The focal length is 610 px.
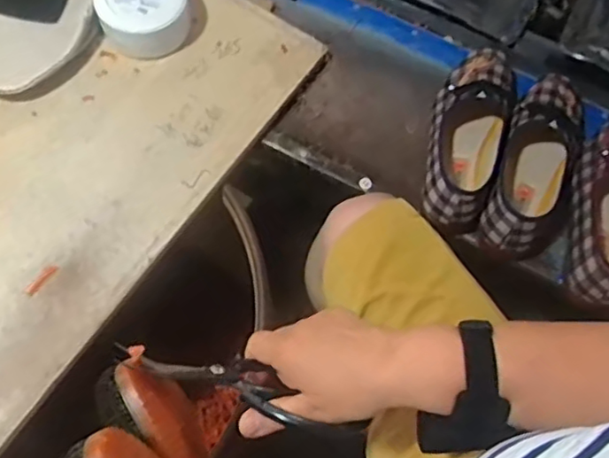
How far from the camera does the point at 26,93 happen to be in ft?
2.279

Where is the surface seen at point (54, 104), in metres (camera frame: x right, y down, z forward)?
(-0.285, -0.143, 0.693)

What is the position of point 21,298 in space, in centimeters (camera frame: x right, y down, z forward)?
(-28.2, 7.0, 61.2)

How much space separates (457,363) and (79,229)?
417mm

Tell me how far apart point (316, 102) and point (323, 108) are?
0.012m

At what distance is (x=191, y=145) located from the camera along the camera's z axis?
682mm

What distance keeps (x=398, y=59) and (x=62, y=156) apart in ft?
1.400

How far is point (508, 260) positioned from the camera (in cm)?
65.0

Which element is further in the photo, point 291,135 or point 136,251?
point 291,135

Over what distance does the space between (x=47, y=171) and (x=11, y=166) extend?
38mm

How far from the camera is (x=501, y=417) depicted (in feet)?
1.379

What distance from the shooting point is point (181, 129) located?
0.689 meters

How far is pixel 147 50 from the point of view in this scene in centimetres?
72.2

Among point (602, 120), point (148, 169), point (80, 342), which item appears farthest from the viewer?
point (602, 120)

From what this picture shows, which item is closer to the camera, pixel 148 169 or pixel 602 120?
pixel 148 169

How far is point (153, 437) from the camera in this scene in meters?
0.409

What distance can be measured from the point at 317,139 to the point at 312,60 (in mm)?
102

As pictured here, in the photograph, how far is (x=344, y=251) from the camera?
23.63 inches

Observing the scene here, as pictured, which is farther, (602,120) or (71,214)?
(602,120)

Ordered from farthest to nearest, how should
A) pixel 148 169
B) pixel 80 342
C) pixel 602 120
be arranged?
pixel 602 120
pixel 148 169
pixel 80 342

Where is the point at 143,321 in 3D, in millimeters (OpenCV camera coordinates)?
(-287, 164, 1094)

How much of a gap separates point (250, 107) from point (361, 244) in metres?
0.224

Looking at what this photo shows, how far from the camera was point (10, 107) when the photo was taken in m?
0.688
